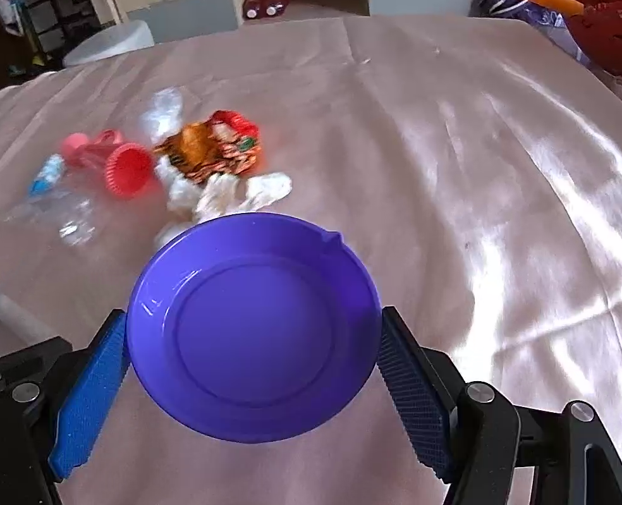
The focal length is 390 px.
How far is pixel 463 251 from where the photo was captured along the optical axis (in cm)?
18.3

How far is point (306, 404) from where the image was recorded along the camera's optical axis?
0.108m

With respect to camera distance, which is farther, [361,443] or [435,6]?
[435,6]

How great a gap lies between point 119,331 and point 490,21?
1.650 feet

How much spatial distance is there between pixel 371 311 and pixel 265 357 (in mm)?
35

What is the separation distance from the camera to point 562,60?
0.982 feet

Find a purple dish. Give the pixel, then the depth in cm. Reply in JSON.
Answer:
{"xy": [257, 326], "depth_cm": 12.2}

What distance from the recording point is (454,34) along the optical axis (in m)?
0.360

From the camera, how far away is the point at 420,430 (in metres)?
0.083

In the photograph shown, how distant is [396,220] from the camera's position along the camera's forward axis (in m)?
0.200

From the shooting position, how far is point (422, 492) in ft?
0.384

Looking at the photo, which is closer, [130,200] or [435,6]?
[130,200]

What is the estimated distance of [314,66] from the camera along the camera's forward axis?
330 mm

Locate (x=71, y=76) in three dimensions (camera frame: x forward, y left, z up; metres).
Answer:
(0.411, 0.317, 0.235)

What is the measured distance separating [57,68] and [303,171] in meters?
1.965

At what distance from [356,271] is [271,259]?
2.9 centimetres

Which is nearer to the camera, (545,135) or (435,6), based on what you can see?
(545,135)

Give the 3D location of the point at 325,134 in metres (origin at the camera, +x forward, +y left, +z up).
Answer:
(0.256, -0.011, 0.080)
